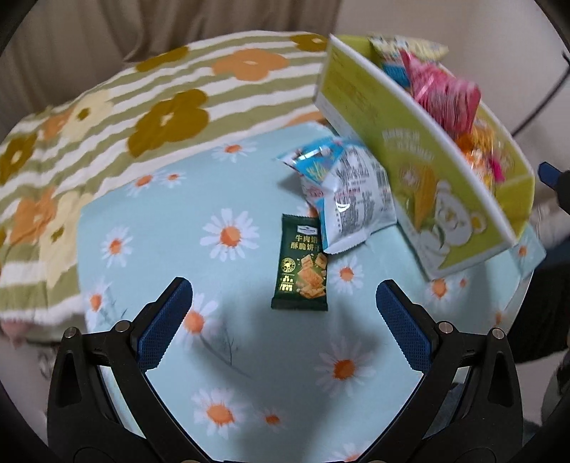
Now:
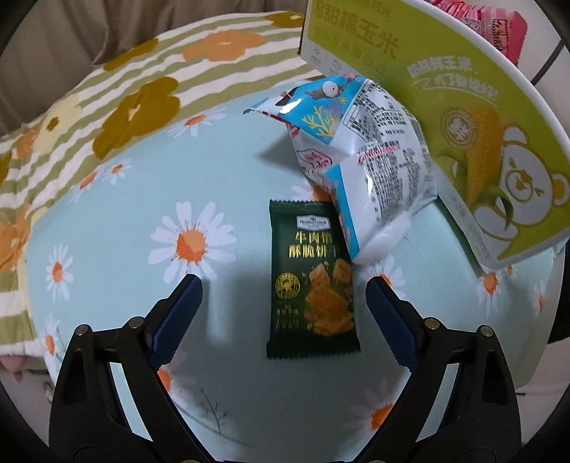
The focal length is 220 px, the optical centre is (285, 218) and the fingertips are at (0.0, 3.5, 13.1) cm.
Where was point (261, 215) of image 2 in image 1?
[276, 223]
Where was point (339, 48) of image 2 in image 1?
[341, 107]
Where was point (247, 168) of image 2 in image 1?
[269, 190]
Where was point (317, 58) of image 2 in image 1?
[326, 109]
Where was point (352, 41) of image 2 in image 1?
[350, 104]
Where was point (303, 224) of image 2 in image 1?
[301, 230]
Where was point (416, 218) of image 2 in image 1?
[376, 234]
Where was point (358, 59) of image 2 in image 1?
[353, 118]
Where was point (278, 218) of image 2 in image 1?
[286, 225]
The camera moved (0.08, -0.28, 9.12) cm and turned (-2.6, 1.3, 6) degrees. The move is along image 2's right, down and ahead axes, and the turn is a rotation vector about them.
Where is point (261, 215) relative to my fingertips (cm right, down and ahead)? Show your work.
In image 1: (276, 223)
Lens distortion: small
Corrected for the turn = (276, 223) rotated by (2.6, -1.3, -6) degrees = (271, 214)
Disparity in x = 271 - 261 = 10 px
Pixels from centre = 271 - 285 = -14 px
Depth = (focal length * move right - pixels from centre * move ahead) / disparity = (220 * 0.08 - (-14) * 9.12) / 10 = (17.6 - (-127.68)) / 10 = 145.28 / 10 = 14.5 cm
Right of the camera = (x - centre x) * depth / focal length = (261 - 285) * 14.5 / 220 = -1.6 cm
Down from the camera = (y - centre y) * depth / focal length = (215 - 218) * 14.5 / 220 = -0.2 cm
From the fingertips = (right, down, depth) - fingertips = (-1.6, -0.2, 14.5) - (0.0, 3.5, 13.1) = (-1.6, -3.7, 1.4) cm
If I closed now, would that point be between the fingertips? no
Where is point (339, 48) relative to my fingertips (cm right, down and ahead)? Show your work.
In image 1: (341, 107)
Lens distortion: too large to triangulate
Depth ~ 15.5 cm
Right of the camera ~ 5.1 cm
Down from the camera ~ -15.8 cm
From the fingertips = (right, down, depth) - fingertips = (5.1, -15.8, 15.5) - (0.0, 3.5, 13.1) = (5.1, -19.3, 2.4) cm
If I closed now, would that point be between the fingertips? no
